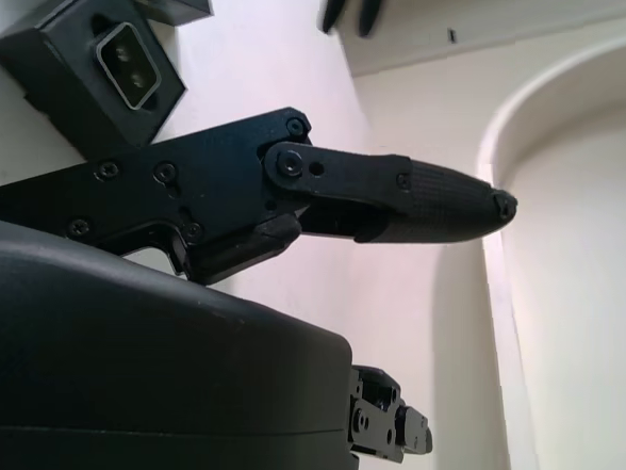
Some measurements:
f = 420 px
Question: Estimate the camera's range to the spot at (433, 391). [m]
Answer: 0.902m.

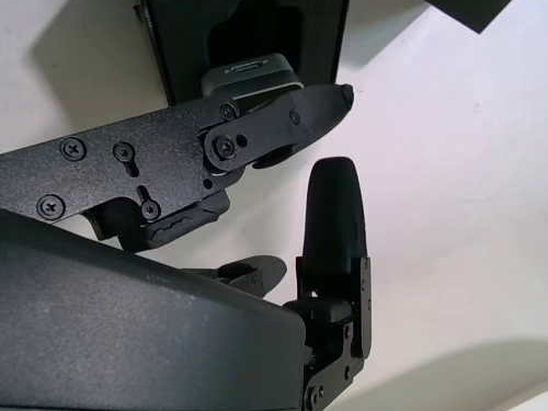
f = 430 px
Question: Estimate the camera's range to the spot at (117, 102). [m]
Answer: 0.231m.

